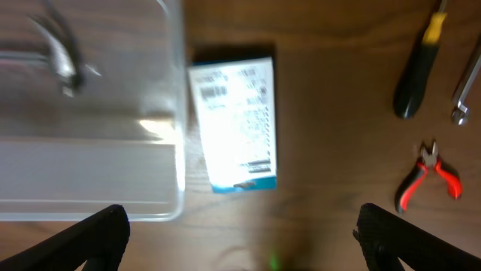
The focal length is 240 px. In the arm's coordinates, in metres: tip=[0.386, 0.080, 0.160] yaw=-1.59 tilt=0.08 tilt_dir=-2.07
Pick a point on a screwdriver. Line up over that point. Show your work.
Screwdriver: at (411, 86)
Going straight down, the gripper lands at: (227, 98)
Error right in the image ≈ 0.181 m
Error up in the image ≈ 0.009 m
Image right, in the arm's axes = (cos(yaw), sin(yaw)) = (cos(-1.59), sin(-1.59)) = (-0.019, -1.000)
Image up, in the arm's axes = (-sin(yaw), cos(yaw)) = (1.000, -0.019)
Move = error right * image right + error up * image up = 0.181 * (-0.019, -1.000) + 0.009 * (1.000, -0.019) = (0.006, -0.181) m
New position = tip + move = (0.386, 0.080) + (0.006, -0.181) = (0.392, -0.101) m
Length of the move = sqrt(0.006^2 + (-0.181)^2) = 0.181 m
Lined up to begin with (within 0.02 m)? 0.181 >= 0.02, so no
